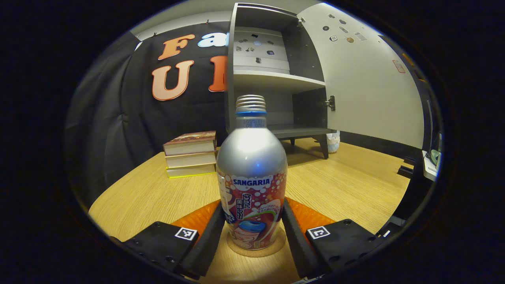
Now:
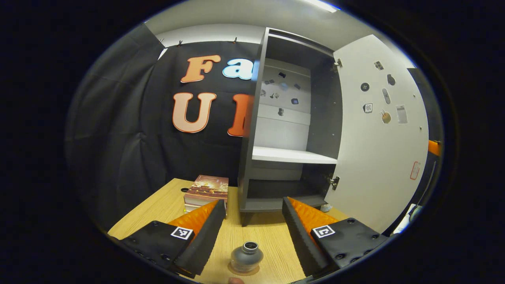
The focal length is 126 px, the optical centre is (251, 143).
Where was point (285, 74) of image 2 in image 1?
[257, 35]
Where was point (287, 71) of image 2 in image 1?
[259, 33]
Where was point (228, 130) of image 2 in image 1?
[209, 87]
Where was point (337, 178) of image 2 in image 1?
[332, 97]
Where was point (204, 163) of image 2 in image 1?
[188, 125]
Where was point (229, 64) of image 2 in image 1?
[203, 38]
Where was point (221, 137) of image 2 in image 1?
[202, 95]
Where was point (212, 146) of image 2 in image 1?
[195, 107]
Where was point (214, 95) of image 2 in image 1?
[192, 61]
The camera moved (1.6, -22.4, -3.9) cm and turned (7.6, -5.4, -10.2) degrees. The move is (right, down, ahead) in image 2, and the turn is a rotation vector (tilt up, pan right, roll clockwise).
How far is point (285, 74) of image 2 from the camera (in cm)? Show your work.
In image 1: (257, 35)
Lens distortion: too large to triangulate
Depth by eye ~ 63.0 cm
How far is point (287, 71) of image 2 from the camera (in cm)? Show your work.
In image 1: (259, 33)
Lens distortion: too large to triangulate
Depth by eye ~ 62.9 cm
